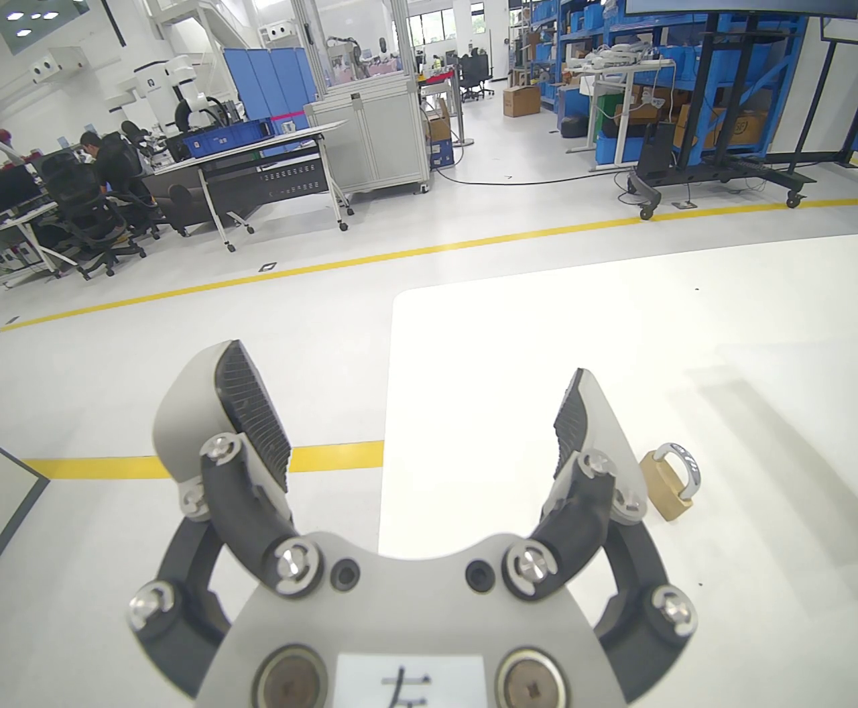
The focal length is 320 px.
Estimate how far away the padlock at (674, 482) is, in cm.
21.8
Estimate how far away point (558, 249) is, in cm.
184.4
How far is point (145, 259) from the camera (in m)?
2.924
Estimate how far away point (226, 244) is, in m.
2.613
